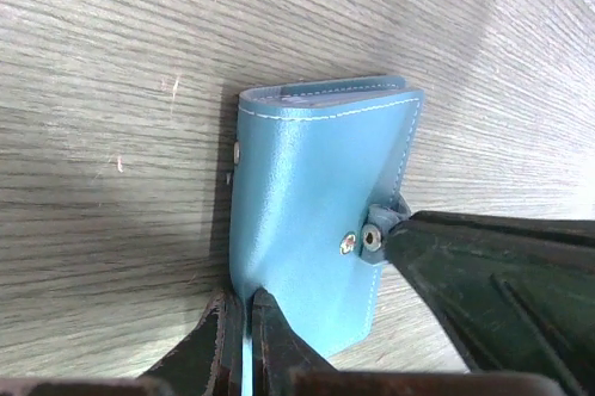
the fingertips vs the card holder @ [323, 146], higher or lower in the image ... lower
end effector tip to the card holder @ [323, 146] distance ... 0.06 m
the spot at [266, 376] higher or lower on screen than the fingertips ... lower
